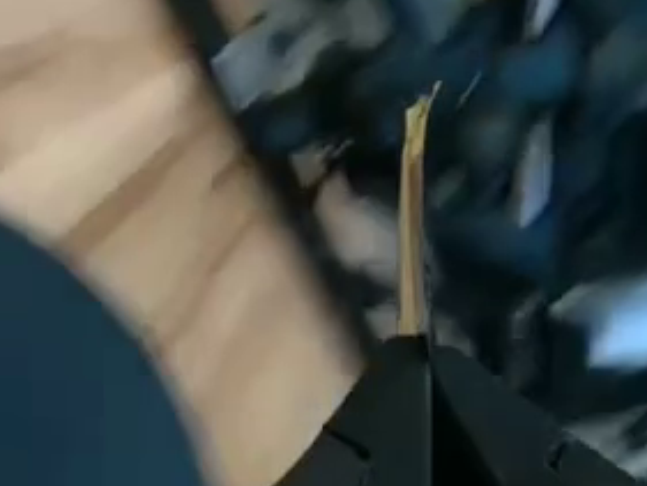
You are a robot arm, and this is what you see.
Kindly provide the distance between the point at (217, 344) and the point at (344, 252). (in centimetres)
Roughly 22.4 centimetres.
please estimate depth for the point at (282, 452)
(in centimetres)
Roughly 55.2 centimetres.
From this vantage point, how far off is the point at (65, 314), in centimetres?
Roughly 39.4 centimetres.
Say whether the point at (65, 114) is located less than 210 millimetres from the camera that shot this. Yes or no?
No.
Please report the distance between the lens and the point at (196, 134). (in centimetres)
Roughly 59.0 centimetres.
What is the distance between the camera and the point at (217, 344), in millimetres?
Roughly 520 millimetres.
